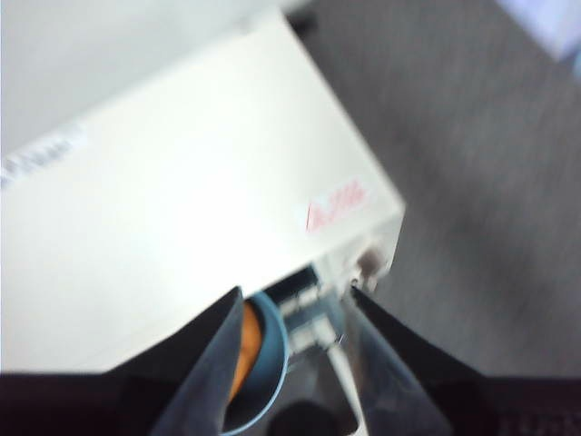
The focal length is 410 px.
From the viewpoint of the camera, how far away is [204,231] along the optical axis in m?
0.299

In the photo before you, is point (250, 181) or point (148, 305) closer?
point (148, 305)

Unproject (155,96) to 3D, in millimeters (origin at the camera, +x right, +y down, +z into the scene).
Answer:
(-120, -102, 348)

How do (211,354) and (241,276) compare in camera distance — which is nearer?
(211,354)

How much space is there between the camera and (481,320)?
438mm

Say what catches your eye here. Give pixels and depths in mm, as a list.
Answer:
- bowl (272, 345): 354 mm

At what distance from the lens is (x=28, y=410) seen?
52 mm

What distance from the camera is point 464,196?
489mm

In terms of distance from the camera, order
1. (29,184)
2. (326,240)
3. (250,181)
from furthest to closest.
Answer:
(29,184) → (250,181) → (326,240)

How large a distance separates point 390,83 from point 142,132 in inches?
14.08

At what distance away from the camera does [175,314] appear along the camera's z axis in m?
0.281

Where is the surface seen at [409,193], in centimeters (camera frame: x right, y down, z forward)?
(13.7, -2.9, 50.2)

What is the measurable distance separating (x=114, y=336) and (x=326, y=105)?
228 mm

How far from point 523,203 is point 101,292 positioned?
445mm

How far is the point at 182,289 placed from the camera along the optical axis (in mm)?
287

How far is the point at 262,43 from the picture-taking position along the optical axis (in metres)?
0.351

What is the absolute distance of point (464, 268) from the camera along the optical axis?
45.9 cm

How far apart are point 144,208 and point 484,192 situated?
38.1 centimetres
